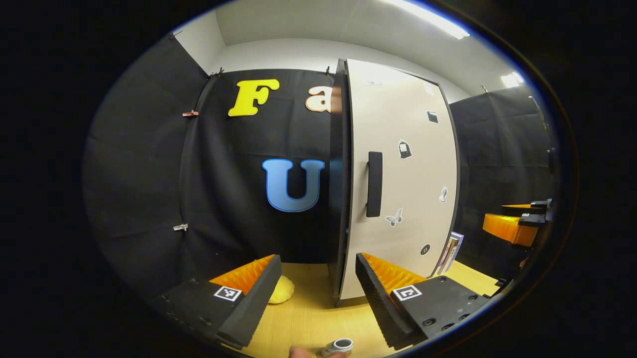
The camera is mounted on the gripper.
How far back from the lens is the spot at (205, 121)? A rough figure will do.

26 inches

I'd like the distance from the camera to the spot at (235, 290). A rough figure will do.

3 inches

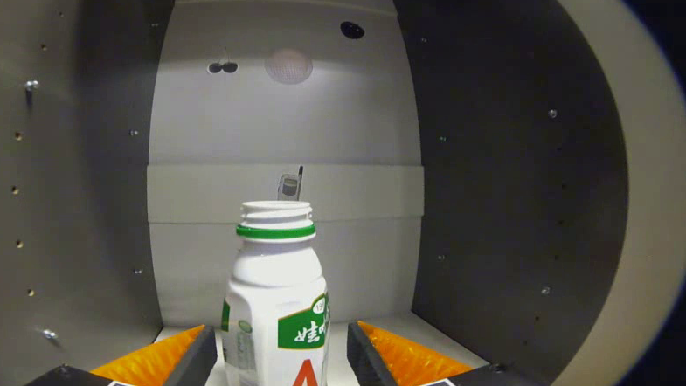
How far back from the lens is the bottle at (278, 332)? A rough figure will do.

4 inches

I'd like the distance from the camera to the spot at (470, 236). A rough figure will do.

11 inches

